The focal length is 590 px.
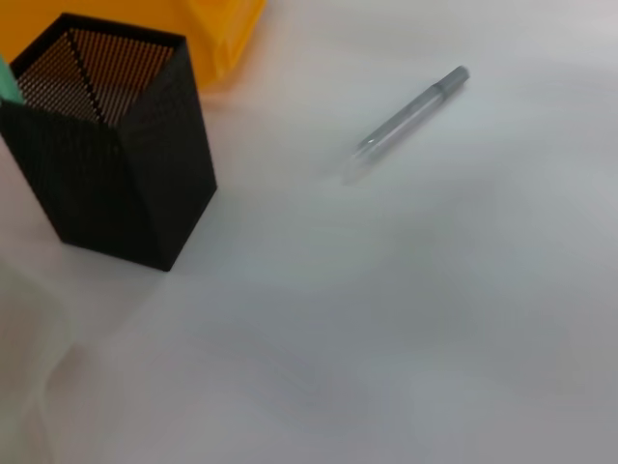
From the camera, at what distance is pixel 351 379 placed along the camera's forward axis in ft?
0.967

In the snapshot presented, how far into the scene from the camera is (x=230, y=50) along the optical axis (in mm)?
400

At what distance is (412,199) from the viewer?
0.369 meters

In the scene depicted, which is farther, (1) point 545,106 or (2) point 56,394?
(1) point 545,106

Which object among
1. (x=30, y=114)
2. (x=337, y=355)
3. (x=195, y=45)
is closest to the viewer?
(x=30, y=114)

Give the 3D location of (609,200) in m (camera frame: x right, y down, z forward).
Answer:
(0.190, -0.021, 0.368)

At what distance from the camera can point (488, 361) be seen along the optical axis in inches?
11.83

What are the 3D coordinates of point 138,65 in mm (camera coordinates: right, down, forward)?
(-86, -89, 313)

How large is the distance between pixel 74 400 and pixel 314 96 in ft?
0.861

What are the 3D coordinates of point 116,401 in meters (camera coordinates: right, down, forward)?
(-0.091, 0.081, 0.289)

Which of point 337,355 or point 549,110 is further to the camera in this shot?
point 549,110

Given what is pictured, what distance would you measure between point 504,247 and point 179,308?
190 millimetres

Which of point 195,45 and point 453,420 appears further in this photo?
point 195,45

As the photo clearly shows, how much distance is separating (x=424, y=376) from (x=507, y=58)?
0.925 feet

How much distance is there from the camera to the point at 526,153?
39.5 cm

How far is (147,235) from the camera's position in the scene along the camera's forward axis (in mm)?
310

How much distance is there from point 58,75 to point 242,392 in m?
0.191

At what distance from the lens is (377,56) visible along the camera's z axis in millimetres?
463

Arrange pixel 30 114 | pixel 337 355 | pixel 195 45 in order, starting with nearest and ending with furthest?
pixel 30 114
pixel 337 355
pixel 195 45

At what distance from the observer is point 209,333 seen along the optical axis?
31.1 centimetres

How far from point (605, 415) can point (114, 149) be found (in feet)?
0.851

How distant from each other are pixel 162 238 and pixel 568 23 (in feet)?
1.254

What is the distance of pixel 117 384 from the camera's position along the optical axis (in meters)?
0.294
